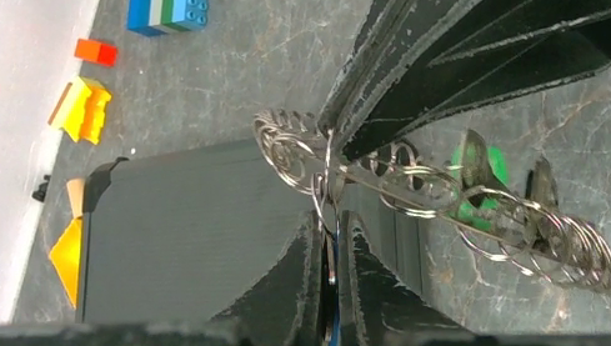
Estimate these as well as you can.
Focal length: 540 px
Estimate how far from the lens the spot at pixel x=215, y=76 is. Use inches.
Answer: 24
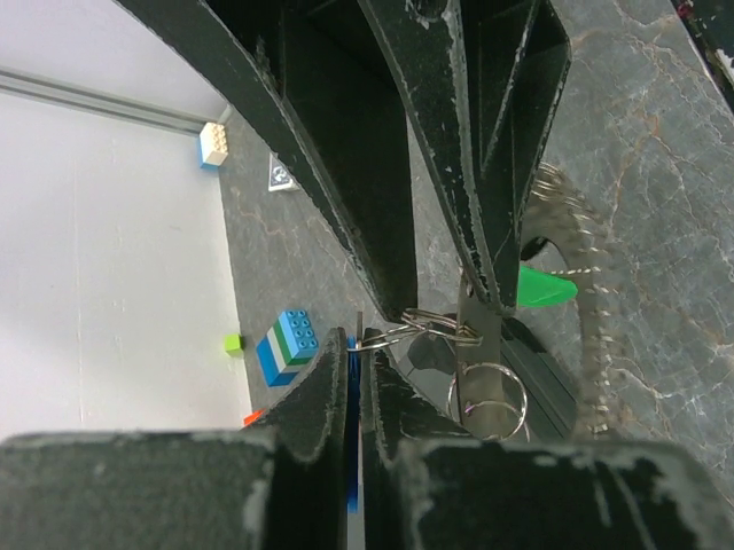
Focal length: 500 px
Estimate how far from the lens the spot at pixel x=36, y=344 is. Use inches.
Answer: 26
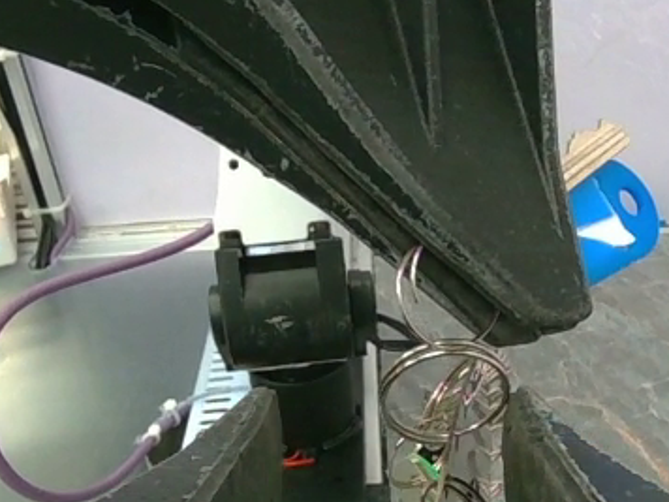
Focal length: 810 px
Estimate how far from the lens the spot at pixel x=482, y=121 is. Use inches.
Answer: 5
